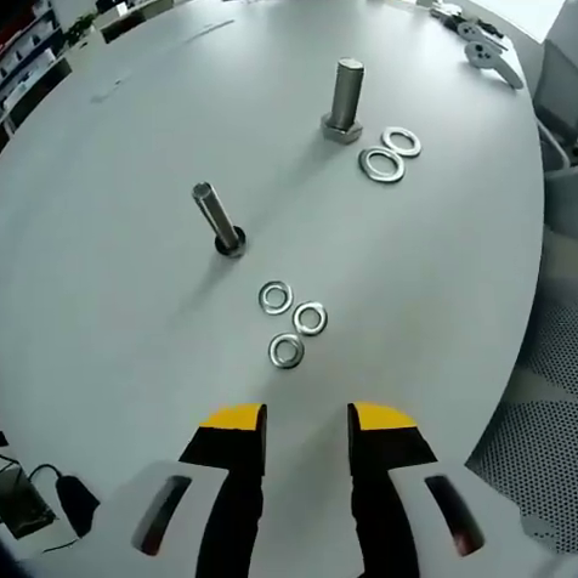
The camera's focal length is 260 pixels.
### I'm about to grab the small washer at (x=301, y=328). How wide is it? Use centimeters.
1.9 centimeters

